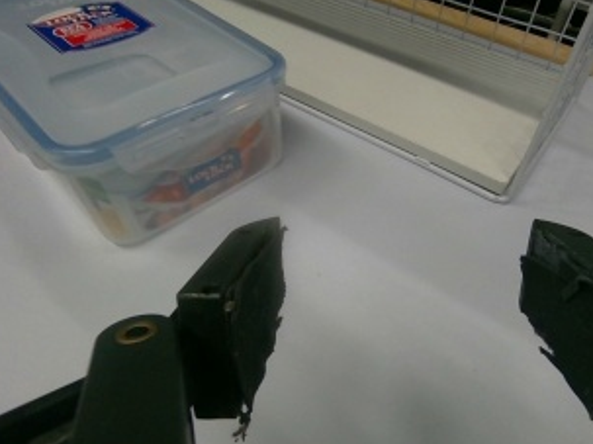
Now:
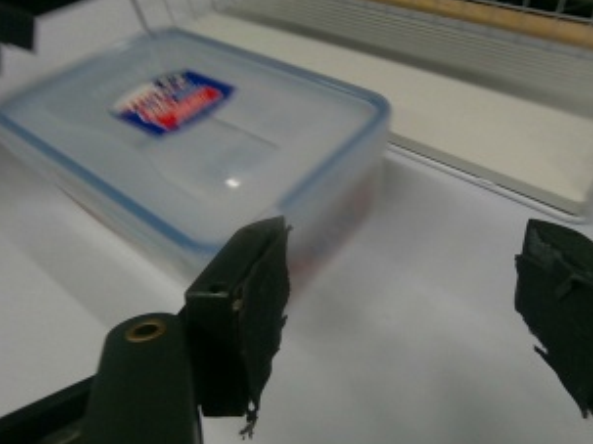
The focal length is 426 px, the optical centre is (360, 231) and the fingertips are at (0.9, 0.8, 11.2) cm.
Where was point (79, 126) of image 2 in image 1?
out of view
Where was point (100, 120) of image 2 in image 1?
[17, 29]
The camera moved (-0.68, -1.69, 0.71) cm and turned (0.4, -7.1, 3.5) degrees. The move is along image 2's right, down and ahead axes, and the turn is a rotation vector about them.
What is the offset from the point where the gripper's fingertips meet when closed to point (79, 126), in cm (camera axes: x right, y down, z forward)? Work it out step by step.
In image 1: out of view, so can't triangulate
Depth ~ 20.9 cm
Right of the camera ~ -13.9 cm
Down from the camera ~ -5.3 cm
Offset = (right, down, depth) - fingertips = (-13.9, -5.3, 20.9) - (0.9, 0.8, 11.2) = (-14.8, -6.1, 9.7) cm
Would the fingertips close on that exact spot? no
